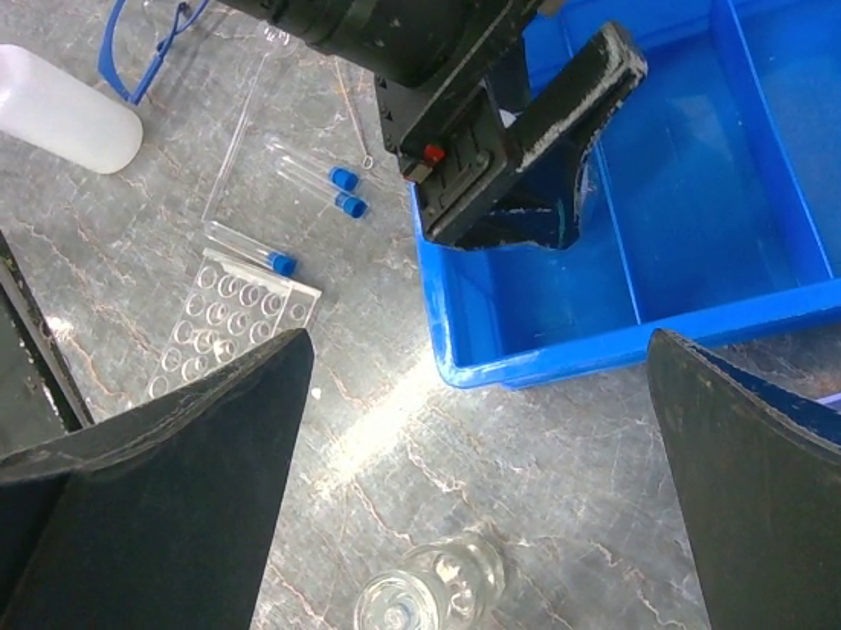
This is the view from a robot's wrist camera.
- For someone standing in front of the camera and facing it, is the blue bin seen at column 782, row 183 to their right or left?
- left
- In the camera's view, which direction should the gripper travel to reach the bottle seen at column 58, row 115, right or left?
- left
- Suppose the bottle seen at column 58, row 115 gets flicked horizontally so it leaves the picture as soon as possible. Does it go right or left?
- left
